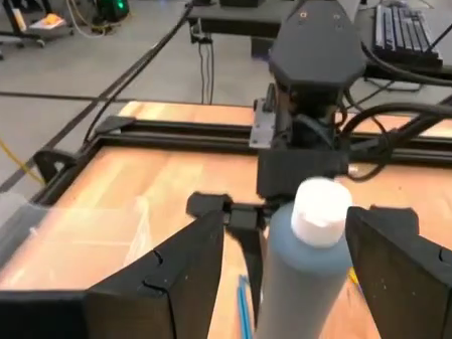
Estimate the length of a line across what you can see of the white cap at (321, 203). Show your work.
Physical span ≈ 3.3 cm
Endpoints: (310, 244), (329, 179)
Span in the image = √((329 - 310)² + (244 - 179)²) = 68 px
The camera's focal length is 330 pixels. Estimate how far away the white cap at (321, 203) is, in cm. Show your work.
Depth = focal length · physical span / span in the image = 330 · 3.3 / 68 = 16.0 cm
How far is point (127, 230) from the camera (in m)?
0.45
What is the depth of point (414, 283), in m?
0.07
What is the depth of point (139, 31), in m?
4.14
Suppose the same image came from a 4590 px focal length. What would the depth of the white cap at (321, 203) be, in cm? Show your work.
Depth = focal length · physical span / span in the image = 4590 · 3.3 / 68 = 222.8 cm
